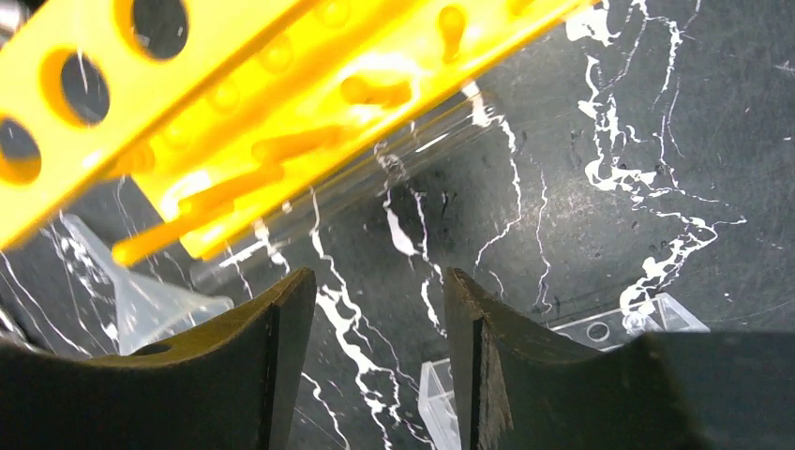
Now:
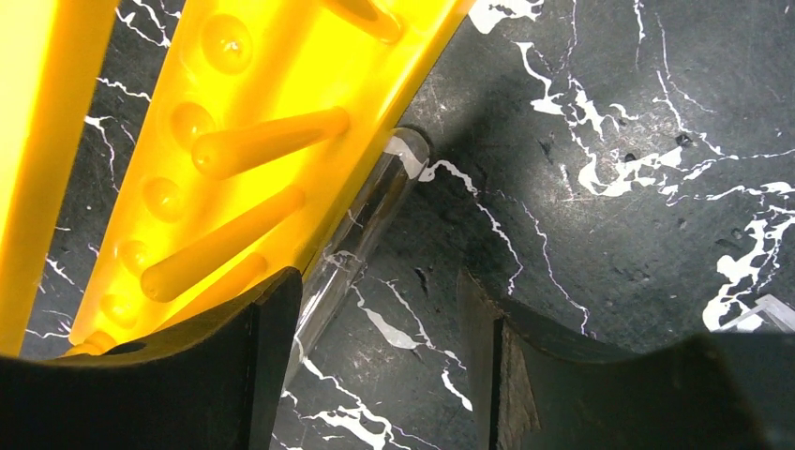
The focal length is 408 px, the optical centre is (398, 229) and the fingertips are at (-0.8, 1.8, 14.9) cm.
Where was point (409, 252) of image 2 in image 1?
[444, 176]
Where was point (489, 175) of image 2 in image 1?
[528, 141]
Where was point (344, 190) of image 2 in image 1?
[420, 107]
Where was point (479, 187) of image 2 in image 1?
[518, 146]
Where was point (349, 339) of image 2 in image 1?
[361, 230]
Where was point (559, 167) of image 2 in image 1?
[576, 154]
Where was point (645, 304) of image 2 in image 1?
[589, 275]
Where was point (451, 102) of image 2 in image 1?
[526, 77]
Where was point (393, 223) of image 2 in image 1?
[444, 152]
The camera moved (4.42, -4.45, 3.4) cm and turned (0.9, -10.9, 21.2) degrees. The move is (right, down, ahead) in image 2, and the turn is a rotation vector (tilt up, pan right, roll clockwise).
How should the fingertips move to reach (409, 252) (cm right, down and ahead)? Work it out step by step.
In image 1: (444, 176)
Lens distortion: small
Without the rotation = (444, 176) rotated by (-0.9, 10.9, -21.2) degrees = (501, 153)
Shift in y = 153 − 252 = -99 px
Pixels from centre = 153 − 229 = -76 px
Depth = (focal length × move down − pixels from centre × move ahead) ÷ shift = (408 × (-4.45) − (-76) × 3.4) ÷ (-99) = (-1815.6 − (-258.4)) ÷ (-99) = -1557.2 ÷ (-99) = 15.7 cm
Right of the camera = (x − centre x) × depth ÷ focal length = (409 − 398) × 15.7 ÷ 408 = 0.4 cm
Down from the camera = (y − centre y) × depth ÷ focal length = (252 − 229) × 15.7 ÷ 408 = 0.9 cm
Offset = (right, down, depth) − fingertips = (0.4, 0.9, 15.7) − (-0.8, 1.8, 14.9) = (1.2, -0.9, 0.8) cm
Is that point where the fingertips would close? maybe
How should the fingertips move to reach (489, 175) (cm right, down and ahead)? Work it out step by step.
In image 1: (528, 141)
Lens distortion: small
Without the rotation = (528, 141) rotated by (-0.9, 10.9, -21.2) degrees = (573, 83)
Shift in y = 83 − 175 = -92 px
Pixels from centre = 83 − 229 = -146 px
Depth = (focal length × move down − pixels from centre × move ahead) ÷ shift = (408 × (-4.45) − (-146) × 3.4) ÷ (-92) = (-1815.6 − (-496.4)) ÷ (-92) = -1319.2 ÷ (-92) = 14.3 cm
Right of the camera = (x − centre x) × depth ÷ focal length = (489 − 398) × 14.3 ÷ 408 = 3.2 cm
Down from the camera = (y − centre y) × depth ÷ focal length = (175 − 229) × 14.3 ÷ 408 = -1.9 cm
Offset = (right, down, depth) − fingertips = (3.2, -1.9, 14.3) − (-0.8, 1.8, 14.9) = (4.0, -3.7, -0.6) cm
Is that point where the fingertips would close? no
